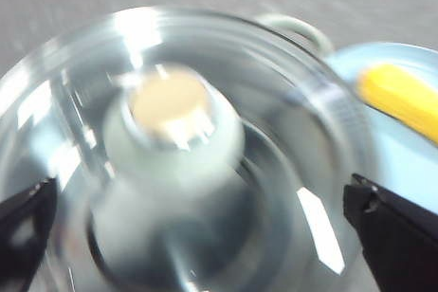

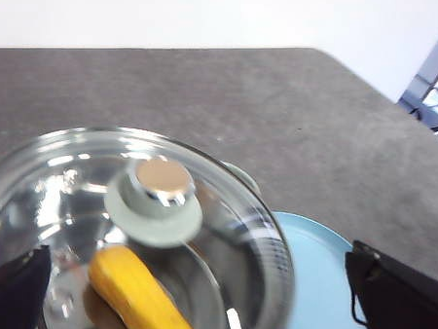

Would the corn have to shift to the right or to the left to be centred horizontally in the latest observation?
right

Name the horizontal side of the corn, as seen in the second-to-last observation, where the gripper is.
left

